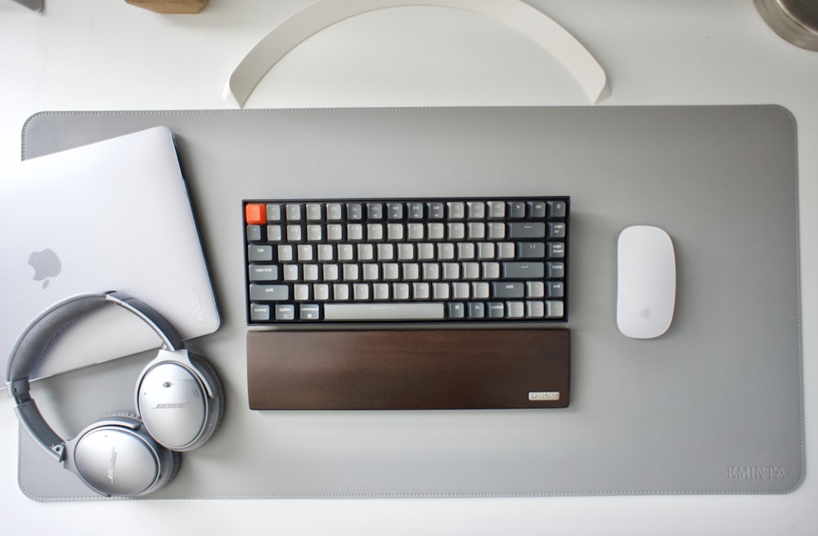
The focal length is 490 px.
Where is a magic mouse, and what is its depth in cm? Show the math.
Position in the image: (644, 282)
Endpoints: (644, 338), (645, 225)
Apparent size = √((645 - 644)² + (338 - 225)²) = 113 px
Physical size ≈ 11.1 cm
Distance = focal length × physical size / apparent size = 490 × 11.1 / 113 = 48.1 cm
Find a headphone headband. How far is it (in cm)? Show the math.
Position in the image: (48, 332)
Endpoints: (14, 399), (135, 298)
Apparent size = √((135 - 14)² + (399 - 298)²) = 158 px
Physical size ≈ 15.3 cm
Distance = focal length × physical size / apparent size = 490 × 15.3 / 158 = 47.4 cm
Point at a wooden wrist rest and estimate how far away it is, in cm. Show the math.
Position in the image: (409, 368)
Endpoints: (247, 370), (568, 368)
Apparent size = √((568 - 247)² + (370 - 368)²) = 321 px
Physical size ≈ 31.6 cm
Distance = focal length × physical size / apparent size = 490 × 31.6 / 321 = 48.2 cm
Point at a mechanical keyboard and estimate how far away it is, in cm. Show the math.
Position in the image: (407, 260)
Endpoints: (245, 262), (567, 260)
Apparent size = √((567 - 245)² + (262 - 260)²) = 322 px
Physical size ≈ 31.4 cm
Distance = focal length × physical size / apparent size = 490 × 31.4 / 322 = 47.8 cm
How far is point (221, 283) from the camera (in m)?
0.503
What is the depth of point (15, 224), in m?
0.495
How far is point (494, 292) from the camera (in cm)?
48.4
